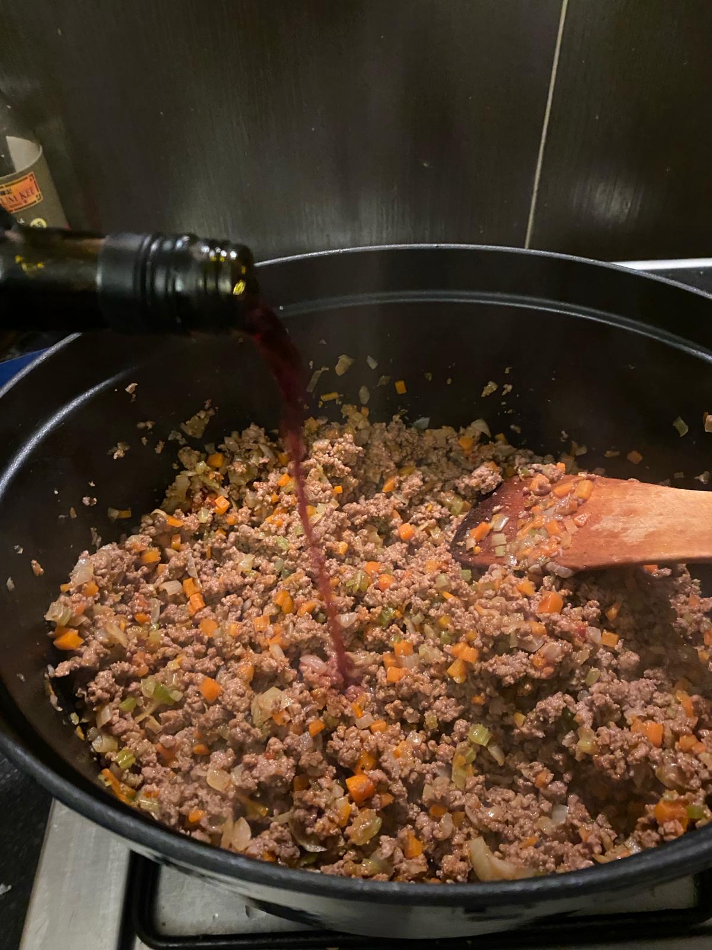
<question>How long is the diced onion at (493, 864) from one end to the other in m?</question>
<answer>0.020 m</answer>
